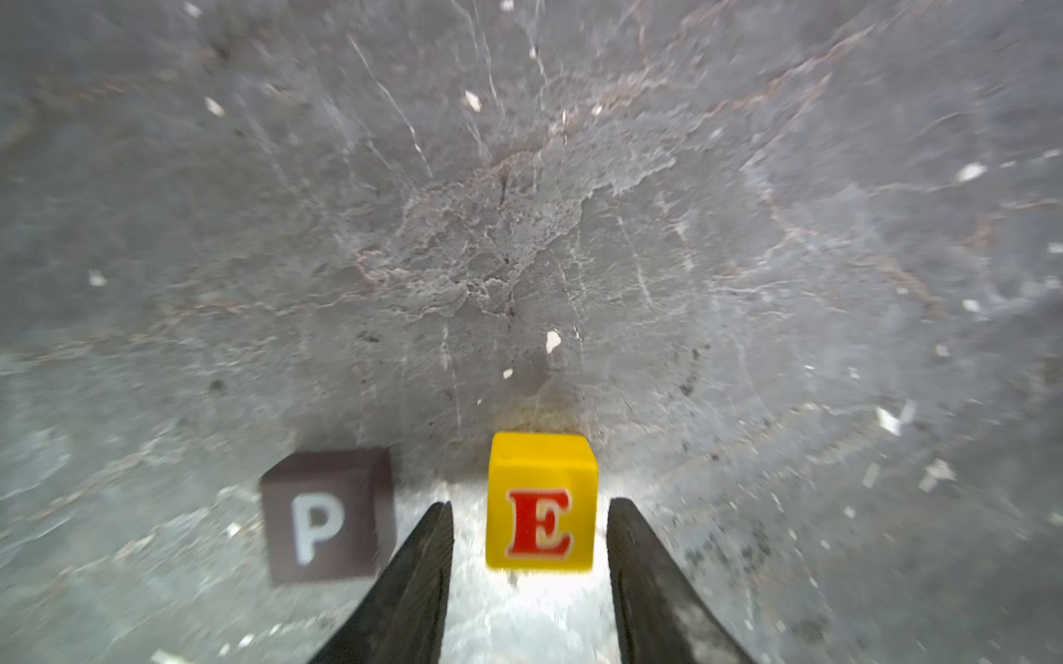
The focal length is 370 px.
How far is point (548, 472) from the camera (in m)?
0.097
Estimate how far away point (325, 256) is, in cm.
11.2
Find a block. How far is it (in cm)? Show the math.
Pixel: (544, 466)
Endpoints: (487, 499), (596, 504)
Apparent size = sqrt((596 - 487)^2 + (504 - 499)^2) = 109 px
Actual size: about 2.9 cm
Distance from the camera = focal length * actual size / apparent size = 370 * 2.9 / 109 = 9.8 cm
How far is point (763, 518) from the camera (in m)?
0.123
